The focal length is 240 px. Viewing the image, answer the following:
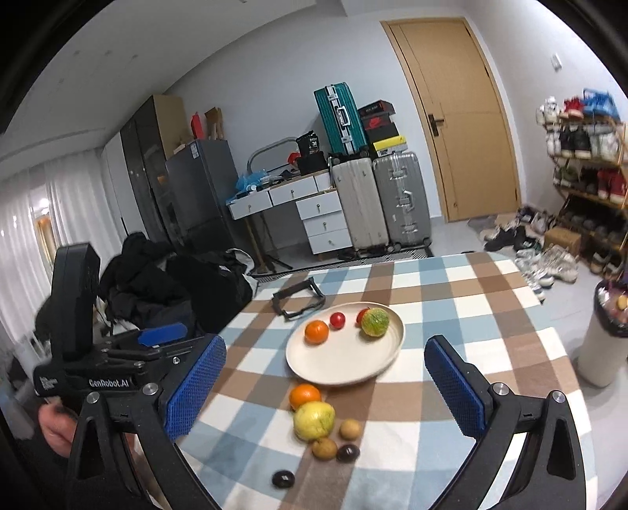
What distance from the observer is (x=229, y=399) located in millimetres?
356

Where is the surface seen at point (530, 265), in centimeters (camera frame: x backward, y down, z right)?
(-97.0, -3.5, 113.2)

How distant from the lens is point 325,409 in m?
0.26

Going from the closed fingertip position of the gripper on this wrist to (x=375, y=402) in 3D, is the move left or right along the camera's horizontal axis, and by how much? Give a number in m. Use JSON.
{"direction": "right", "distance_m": 0.067}

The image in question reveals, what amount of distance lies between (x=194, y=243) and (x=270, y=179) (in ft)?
3.53

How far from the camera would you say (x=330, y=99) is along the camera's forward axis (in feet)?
5.11

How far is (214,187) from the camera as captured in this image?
2.04m

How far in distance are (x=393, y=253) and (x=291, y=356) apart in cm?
170.5

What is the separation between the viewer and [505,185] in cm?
188.4

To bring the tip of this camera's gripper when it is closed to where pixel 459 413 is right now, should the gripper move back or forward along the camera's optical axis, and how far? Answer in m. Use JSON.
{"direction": "back", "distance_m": 0.060}

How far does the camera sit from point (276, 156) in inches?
88.66

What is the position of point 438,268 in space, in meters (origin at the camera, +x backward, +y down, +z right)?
(-0.567, -0.008, 0.287)

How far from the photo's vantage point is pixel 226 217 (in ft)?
7.15

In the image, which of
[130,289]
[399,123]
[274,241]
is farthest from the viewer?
[274,241]

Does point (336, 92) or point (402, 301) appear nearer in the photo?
point (402, 301)

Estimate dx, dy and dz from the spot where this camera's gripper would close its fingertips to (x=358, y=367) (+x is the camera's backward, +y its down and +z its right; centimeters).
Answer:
(-23.1, 11.5, 5.1)

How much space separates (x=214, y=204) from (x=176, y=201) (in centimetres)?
54.2

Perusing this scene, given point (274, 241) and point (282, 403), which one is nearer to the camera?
point (282, 403)

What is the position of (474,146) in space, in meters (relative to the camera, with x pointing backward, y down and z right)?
(-1.807, -1.239, 1.473)

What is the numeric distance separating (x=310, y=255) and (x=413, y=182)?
1261mm

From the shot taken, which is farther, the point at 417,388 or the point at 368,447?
the point at 417,388

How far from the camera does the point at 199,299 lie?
2.796ft

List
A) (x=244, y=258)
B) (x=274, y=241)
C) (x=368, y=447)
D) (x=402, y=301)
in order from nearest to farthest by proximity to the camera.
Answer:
1. (x=368, y=447)
2. (x=402, y=301)
3. (x=244, y=258)
4. (x=274, y=241)

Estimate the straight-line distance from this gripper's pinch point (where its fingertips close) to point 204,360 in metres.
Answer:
0.07

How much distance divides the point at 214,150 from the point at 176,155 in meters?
0.43

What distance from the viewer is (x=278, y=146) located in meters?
2.20

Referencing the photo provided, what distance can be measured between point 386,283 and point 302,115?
2.20 meters
